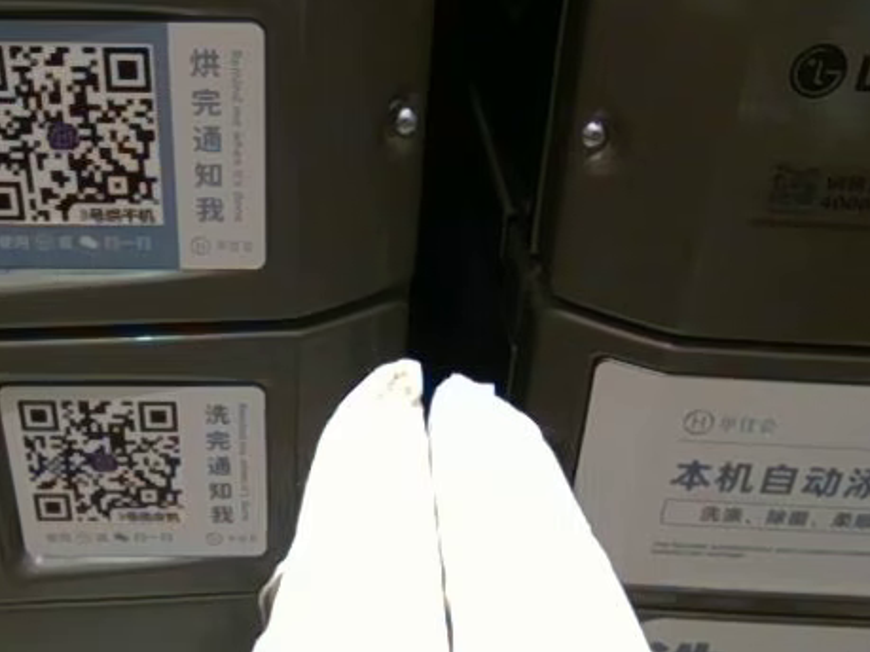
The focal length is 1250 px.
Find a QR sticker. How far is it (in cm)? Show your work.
Position in the image: (54, 93)
Edge pixels: (59, 42), (59, 224)
Span in pixels = 224 - 42 = 182 px
Real span ≈ 5.9 cm
Distance = focal length * real span / span in pixels = 1250 * 5.9 / 182 = 40.5 cm
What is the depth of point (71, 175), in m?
0.406
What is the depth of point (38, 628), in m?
0.537
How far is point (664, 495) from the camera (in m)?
0.492
